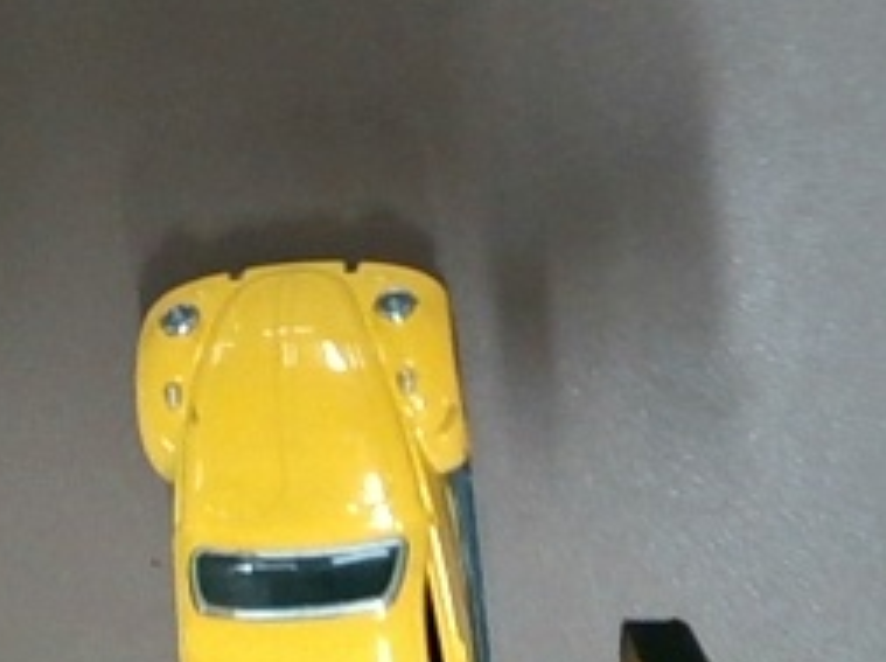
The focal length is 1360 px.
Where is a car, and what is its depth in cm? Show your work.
Location: (316, 586)
Edges: (181, 623), (479, 580)
Size in pixels = √((479 - 181)² + (623 - 580)²) = 301 px
Real size ≈ 3.9 cm
Depth = focal length · real size / size in pixels = 1360 · 3.9 / 301 = 17.6 cm
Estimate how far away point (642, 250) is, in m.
0.20
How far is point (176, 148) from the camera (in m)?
0.20
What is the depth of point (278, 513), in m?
0.16
